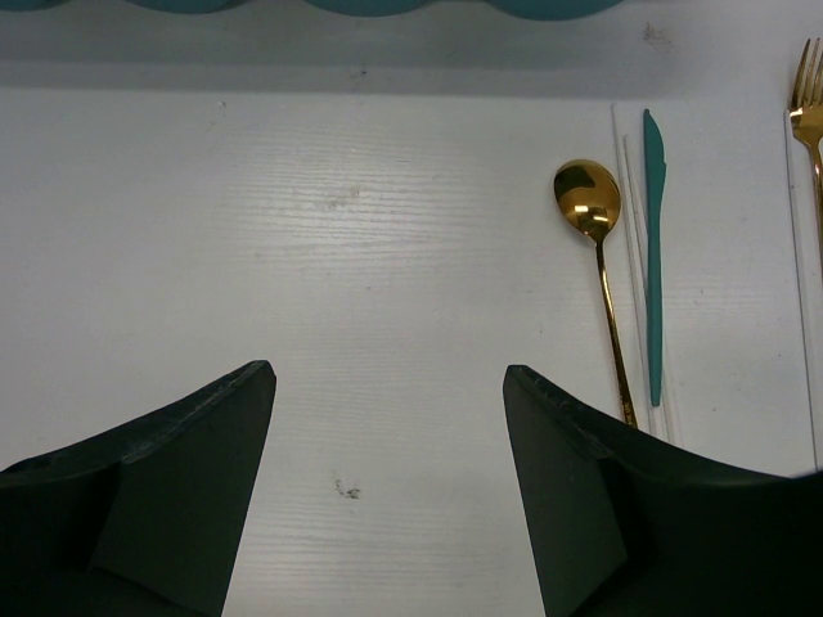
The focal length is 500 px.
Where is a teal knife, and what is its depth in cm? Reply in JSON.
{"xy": [652, 140], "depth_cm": 32.1}
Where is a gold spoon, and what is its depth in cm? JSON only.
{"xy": [587, 192], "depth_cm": 31.3}
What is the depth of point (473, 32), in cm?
32.9
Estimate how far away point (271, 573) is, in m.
0.312
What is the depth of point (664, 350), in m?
0.313
